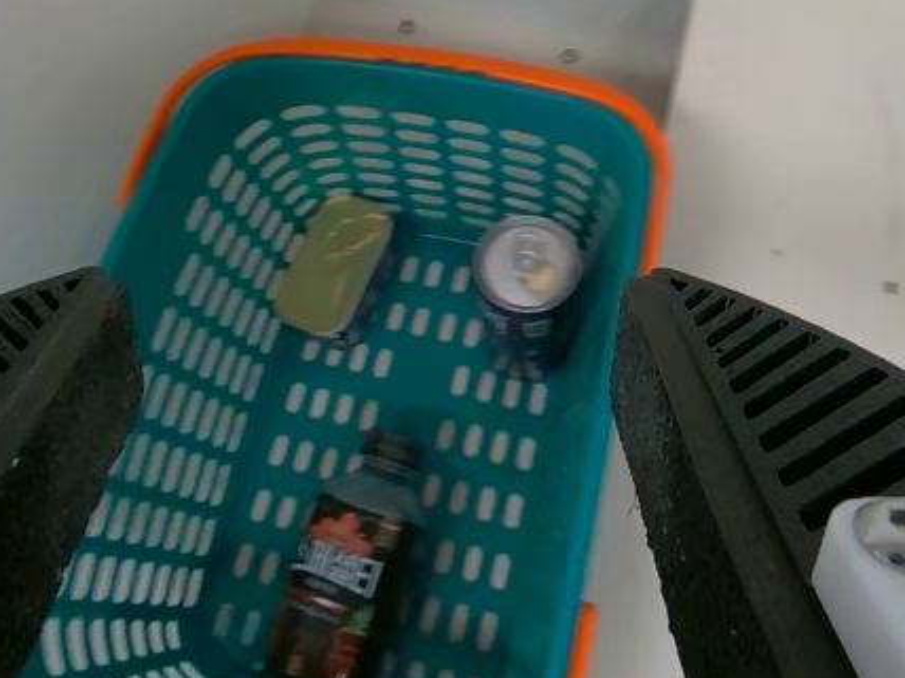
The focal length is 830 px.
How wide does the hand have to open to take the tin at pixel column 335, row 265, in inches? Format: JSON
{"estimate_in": 2.4}
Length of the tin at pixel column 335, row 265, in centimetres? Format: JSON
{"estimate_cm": 9.9}
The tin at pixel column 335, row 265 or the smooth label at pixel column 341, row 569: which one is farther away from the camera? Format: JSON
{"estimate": "tin"}
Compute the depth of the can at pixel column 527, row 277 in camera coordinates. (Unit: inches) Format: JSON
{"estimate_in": 16.9}
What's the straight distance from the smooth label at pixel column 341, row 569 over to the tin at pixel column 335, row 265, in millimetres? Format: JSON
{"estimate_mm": 193}
